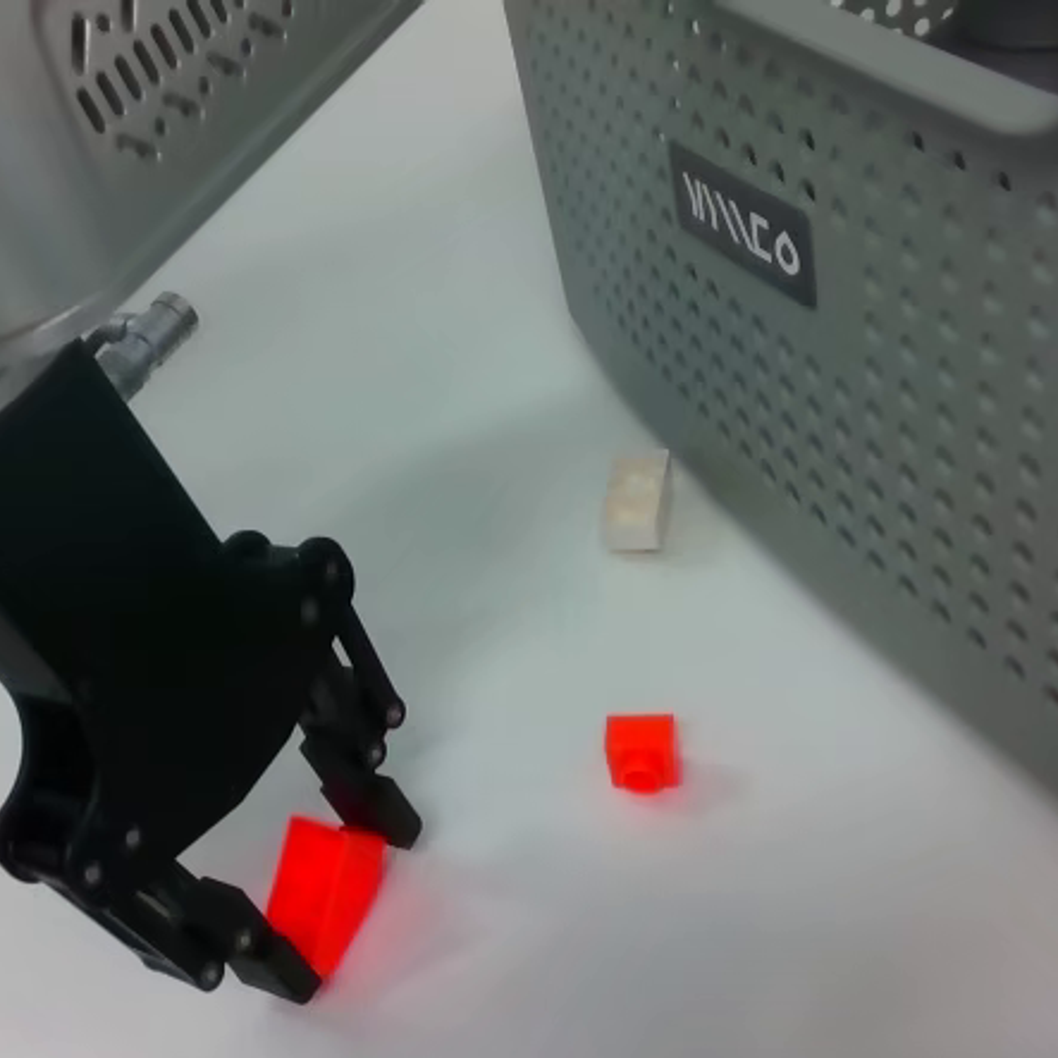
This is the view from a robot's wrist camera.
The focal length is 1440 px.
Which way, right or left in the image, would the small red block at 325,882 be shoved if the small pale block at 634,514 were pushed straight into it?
left

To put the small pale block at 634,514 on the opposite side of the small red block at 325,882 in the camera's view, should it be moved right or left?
left

